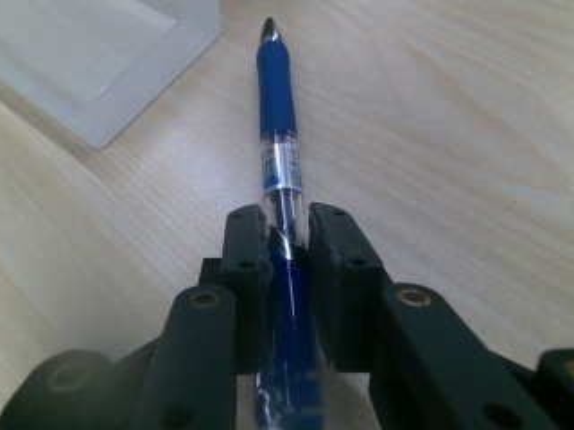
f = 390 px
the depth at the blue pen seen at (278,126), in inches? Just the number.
4.4

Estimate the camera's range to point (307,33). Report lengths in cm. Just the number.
15.7

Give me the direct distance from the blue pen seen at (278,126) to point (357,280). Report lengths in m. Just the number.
0.056

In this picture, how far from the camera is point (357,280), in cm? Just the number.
7.4

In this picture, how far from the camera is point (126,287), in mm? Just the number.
115

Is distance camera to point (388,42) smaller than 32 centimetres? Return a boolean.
True

